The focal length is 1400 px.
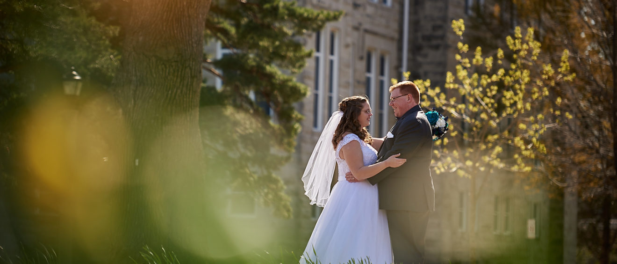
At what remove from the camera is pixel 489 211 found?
50794 millimetres

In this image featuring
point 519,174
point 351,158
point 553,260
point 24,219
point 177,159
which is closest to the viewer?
point 351,158

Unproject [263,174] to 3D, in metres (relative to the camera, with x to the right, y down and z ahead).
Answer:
(-0.89, 0.85, 28.12)

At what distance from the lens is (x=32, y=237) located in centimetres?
2342

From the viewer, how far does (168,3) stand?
1613 centimetres

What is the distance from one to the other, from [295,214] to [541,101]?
9.52 meters

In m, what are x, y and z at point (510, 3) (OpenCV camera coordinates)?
(6.62, -4.20, 46.09)

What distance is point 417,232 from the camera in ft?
39.7

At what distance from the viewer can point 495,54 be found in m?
46.9

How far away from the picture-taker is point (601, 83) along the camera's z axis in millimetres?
26782

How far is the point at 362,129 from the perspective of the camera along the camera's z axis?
12.5m

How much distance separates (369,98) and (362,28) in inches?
87.5

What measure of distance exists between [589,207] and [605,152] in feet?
53.2

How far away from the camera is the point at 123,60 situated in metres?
16.6

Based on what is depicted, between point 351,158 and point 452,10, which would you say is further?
point 452,10

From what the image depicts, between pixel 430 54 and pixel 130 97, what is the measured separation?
33916 mm

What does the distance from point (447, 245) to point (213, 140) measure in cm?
2148

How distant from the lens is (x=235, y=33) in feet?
86.1

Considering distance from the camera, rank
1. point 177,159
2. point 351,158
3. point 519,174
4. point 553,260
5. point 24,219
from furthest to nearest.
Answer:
point 553,260, point 519,174, point 24,219, point 177,159, point 351,158

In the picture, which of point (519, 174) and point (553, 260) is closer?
point (519, 174)

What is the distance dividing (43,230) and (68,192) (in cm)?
167

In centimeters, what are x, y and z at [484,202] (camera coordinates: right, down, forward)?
(637, 255, 5091)

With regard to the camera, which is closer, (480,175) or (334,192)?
(334,192)
